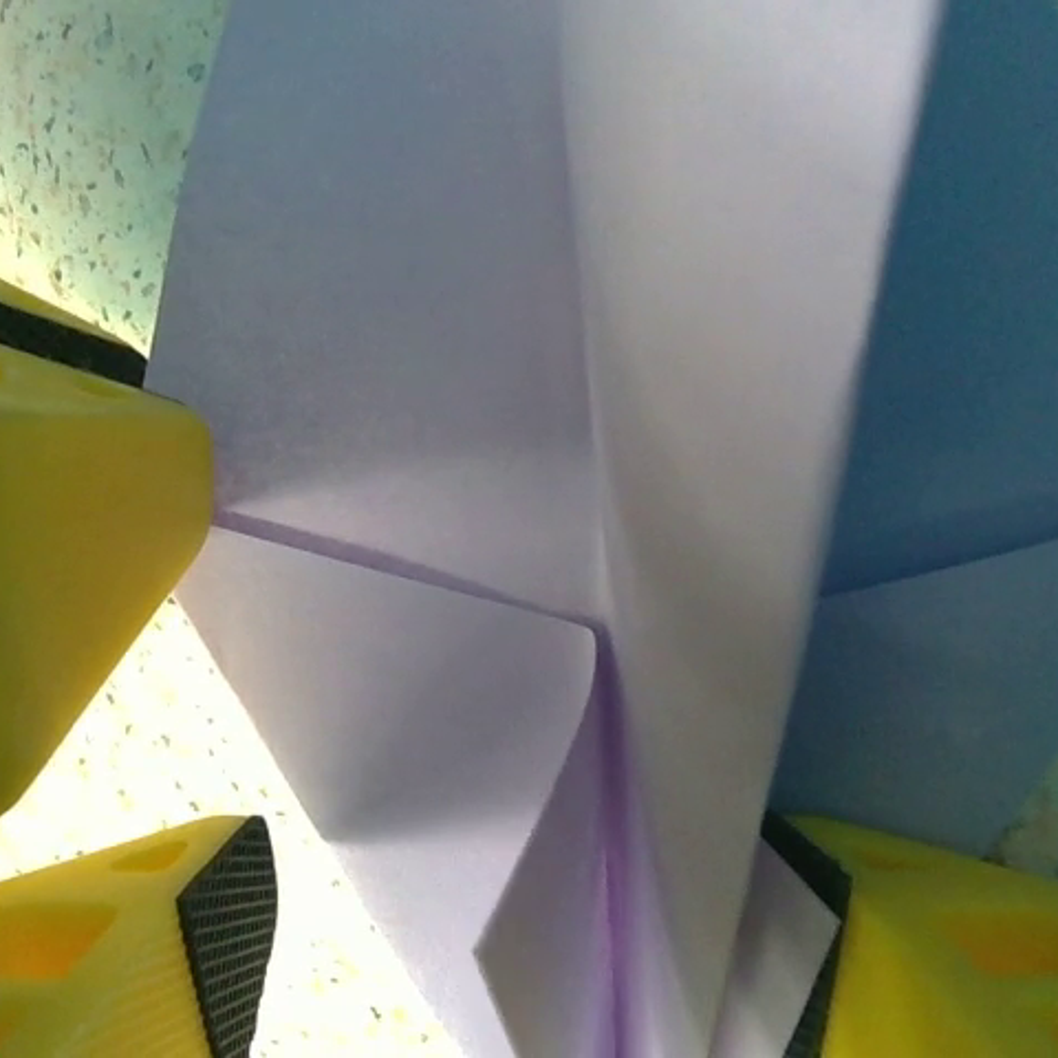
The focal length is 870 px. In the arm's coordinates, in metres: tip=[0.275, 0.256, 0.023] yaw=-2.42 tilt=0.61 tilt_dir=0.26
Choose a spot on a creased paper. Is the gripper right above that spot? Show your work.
Creased paper: pixel (411, 331)
Where the gripper would land: (563, 812)
Offset right in the picture ≈ -0.017 m
Offset up in the picture ≈ 0.056 m
Picture right, in the arm's axes = (cos(yaw), sin(yaw)) = (cos(-2.42), sin(-2.42)) = (-0.751, -0.661)
Picture up, in the arm's axes = (-sin(yaw), cos(yaw)) = (0.661, -0.751)
Move = offset right × picture right + offset up × picture up = -0.017 × (-0.751, -0.661) + 0.056 × (0.661, -0.751) = (0.050, -0.031) m
New position = tip + move = (0.275, 0.256) + (0.050, -0.031) = (0.325, 0.225) m
Length of the move = √(0.050² + (-0.031)²) = 0.059 m
Lined up (within 0.02 m)? 0.059 ≥ 0.02, so no
